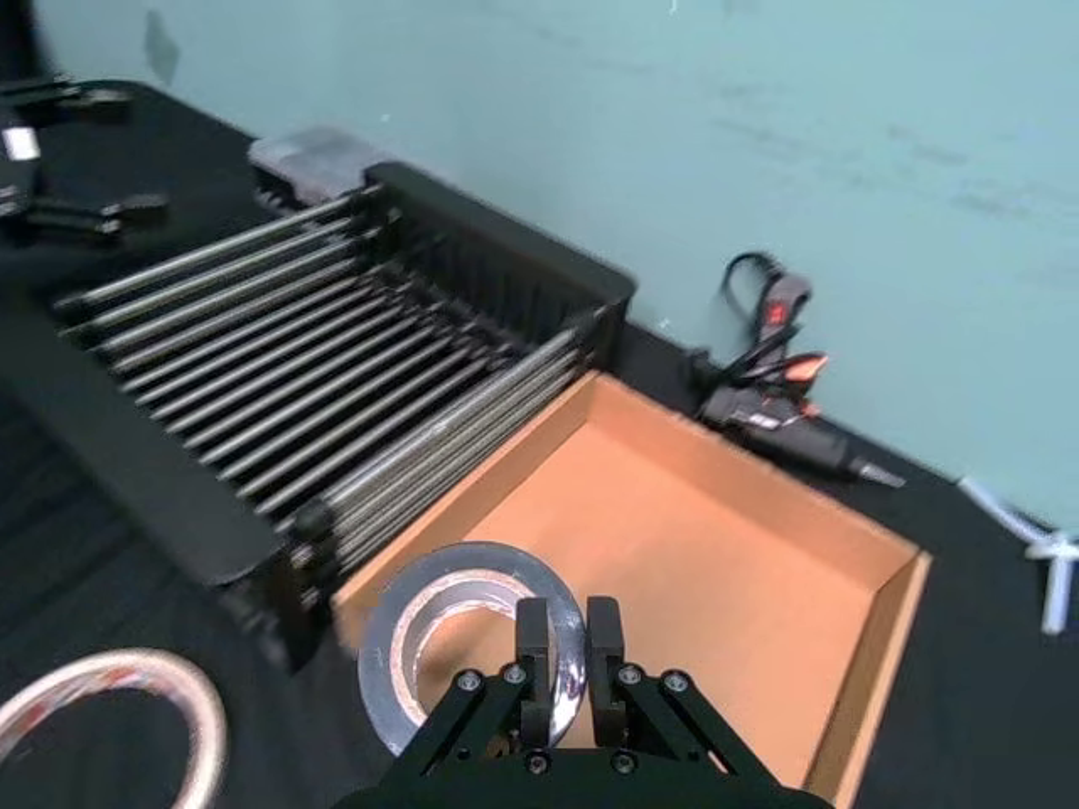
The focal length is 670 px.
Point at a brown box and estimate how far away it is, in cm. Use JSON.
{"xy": [754, 585], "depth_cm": 34.8}
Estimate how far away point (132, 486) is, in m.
0.243
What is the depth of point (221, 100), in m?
0.711
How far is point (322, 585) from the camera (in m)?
0.281
